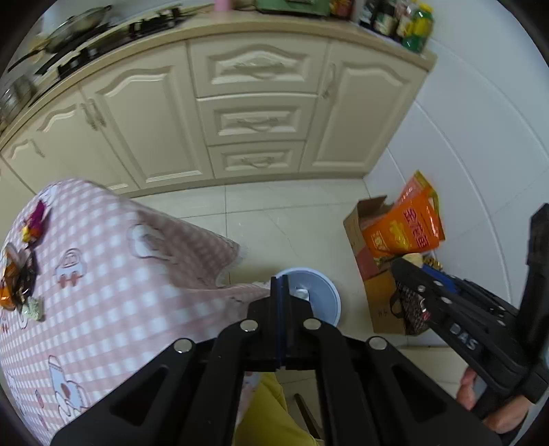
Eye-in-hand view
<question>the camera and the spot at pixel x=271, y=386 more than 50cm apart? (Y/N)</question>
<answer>N.</answer>
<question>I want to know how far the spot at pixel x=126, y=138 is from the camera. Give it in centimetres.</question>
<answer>The camera is 60.9cm from the spot at pixel x=126, y=138.</answer>
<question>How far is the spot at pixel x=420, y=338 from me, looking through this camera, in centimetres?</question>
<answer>Roughly 68.1cm from the viewpoint.</answer>
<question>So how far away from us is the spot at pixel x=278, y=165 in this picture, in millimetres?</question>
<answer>Maybe 946mm.</answer>
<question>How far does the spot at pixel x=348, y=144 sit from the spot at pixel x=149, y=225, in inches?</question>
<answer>Roughly 34.7in in a straight line.</answer>
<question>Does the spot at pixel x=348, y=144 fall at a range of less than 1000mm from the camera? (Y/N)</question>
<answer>Y.</answer>
